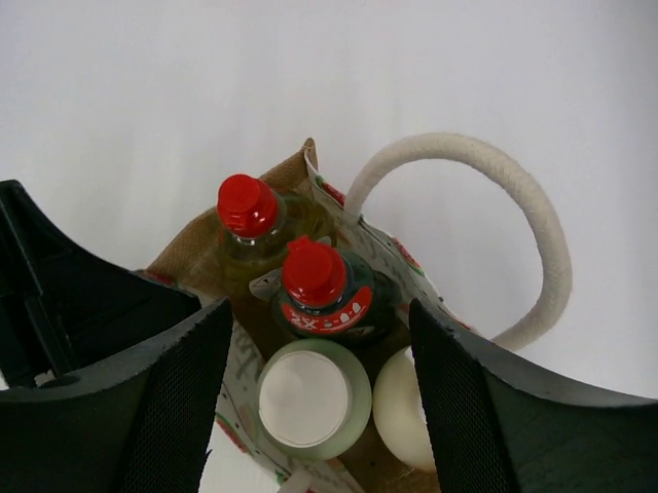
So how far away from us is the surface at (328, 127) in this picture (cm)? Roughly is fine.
43 cm
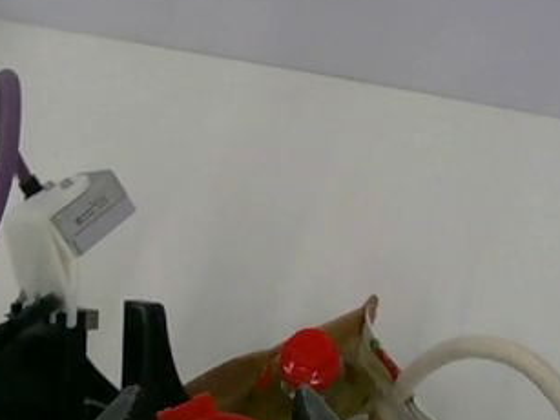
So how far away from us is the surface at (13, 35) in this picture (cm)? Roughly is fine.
79 cm
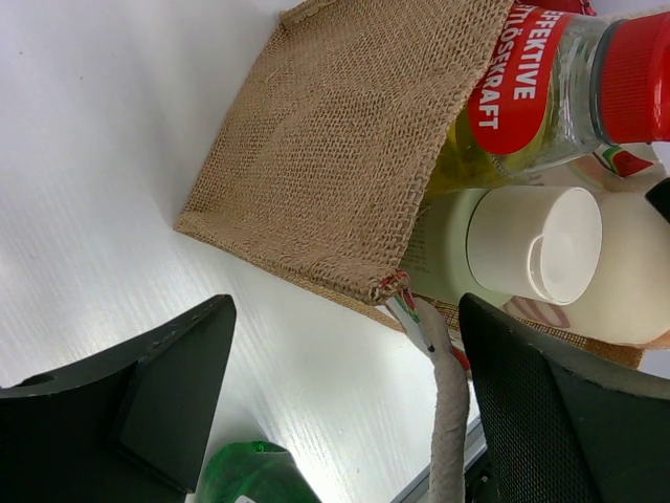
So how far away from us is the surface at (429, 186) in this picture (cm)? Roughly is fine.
14 cm
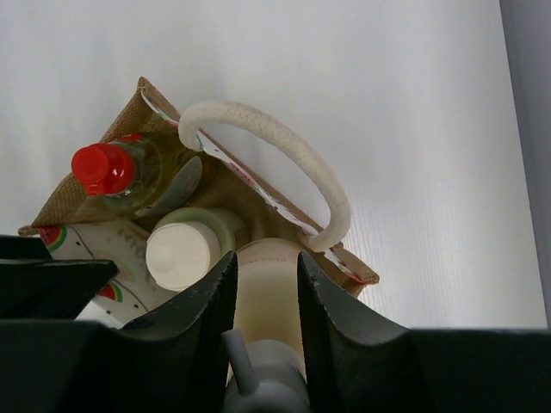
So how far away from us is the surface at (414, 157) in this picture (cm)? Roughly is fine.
38 cm
